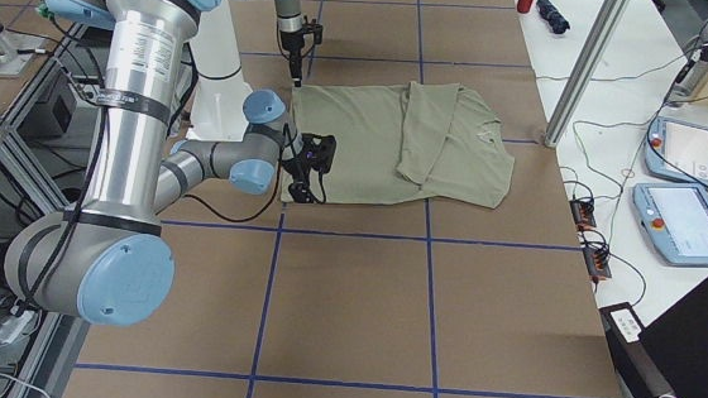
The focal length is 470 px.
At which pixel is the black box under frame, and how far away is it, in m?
(46, 119), 2.386 m
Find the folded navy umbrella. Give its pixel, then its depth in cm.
(551, 14), 203.1 cm
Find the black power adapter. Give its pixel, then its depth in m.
(622, 324), 1.138 m
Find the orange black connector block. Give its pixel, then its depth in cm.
(582, 209), 137.7 cm
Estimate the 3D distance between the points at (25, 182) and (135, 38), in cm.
143.4
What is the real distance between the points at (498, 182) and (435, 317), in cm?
48.7
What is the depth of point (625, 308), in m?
1.173
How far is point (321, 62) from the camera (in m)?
1.698
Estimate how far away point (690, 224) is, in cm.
137.2
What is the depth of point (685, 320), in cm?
88.9
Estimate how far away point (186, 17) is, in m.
0.606
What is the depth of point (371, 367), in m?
1.036
